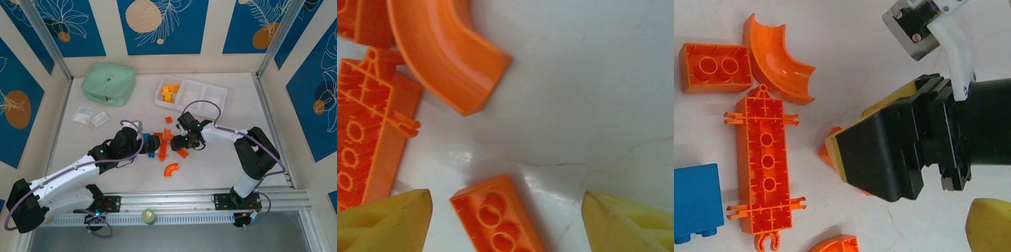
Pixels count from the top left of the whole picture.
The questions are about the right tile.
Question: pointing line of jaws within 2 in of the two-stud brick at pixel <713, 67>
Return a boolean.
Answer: False

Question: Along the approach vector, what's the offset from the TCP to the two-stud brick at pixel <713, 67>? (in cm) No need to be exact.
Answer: About 15 cm, forward only.

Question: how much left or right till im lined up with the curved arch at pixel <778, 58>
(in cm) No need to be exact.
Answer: About 2 cm to the left, I think.

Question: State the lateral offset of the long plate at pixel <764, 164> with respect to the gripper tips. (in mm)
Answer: It comes to 31 mm to the left.

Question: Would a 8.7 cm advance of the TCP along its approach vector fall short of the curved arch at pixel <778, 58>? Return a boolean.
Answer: True

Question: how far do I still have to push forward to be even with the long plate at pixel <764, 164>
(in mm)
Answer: Still 120 mm.

